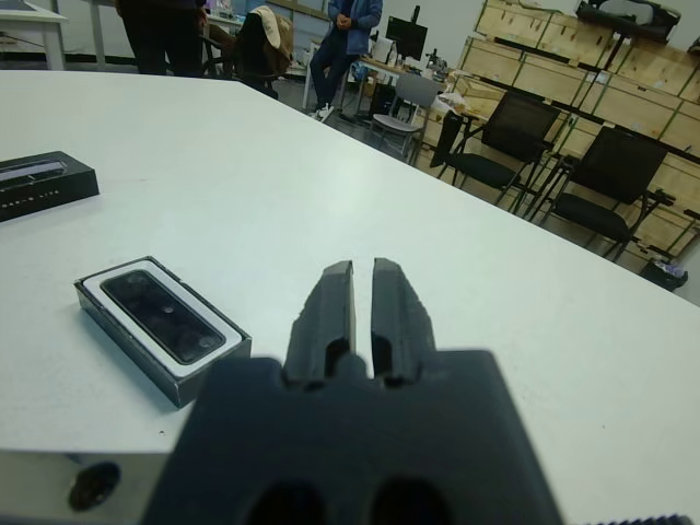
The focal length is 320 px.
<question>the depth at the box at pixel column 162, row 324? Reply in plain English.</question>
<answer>The box at pixel column 162, row 324 sits about 18.9 centimetres away.</answer>
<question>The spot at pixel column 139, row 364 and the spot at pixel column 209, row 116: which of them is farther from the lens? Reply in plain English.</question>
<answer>The spot at pixel column 209, row 116 is farther.</answer>
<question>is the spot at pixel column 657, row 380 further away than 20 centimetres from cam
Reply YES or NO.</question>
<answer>YES</answer>
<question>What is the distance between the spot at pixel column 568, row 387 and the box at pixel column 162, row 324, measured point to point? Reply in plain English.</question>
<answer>Close to 30.4 centimetres.</answer>
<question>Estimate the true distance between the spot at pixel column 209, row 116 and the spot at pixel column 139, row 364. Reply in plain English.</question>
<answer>Around 53.7 centimetres, point to point.</answer>
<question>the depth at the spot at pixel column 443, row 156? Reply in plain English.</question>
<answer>It's roughly 241.9 centimetres from the lens.</answer>
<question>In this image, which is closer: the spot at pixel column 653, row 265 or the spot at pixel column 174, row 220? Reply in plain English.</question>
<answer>It looks like the spot at pixel column 174, row 220 is nearer.</answer>
